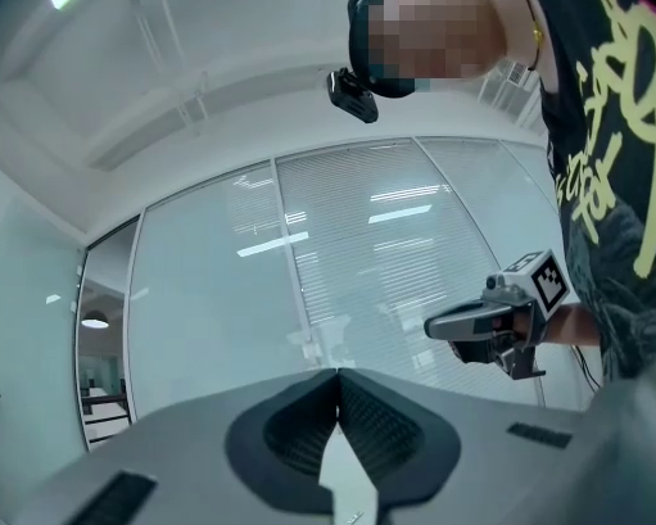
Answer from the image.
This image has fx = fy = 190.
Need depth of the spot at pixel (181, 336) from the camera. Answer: 28.6 inches.
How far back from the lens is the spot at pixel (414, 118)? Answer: 48.4 inches.
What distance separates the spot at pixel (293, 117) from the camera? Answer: 51.1 inches.
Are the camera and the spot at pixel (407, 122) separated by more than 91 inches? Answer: No.
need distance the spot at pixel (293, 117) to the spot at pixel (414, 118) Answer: 35.9 inches.
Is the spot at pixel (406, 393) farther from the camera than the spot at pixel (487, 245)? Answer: No.
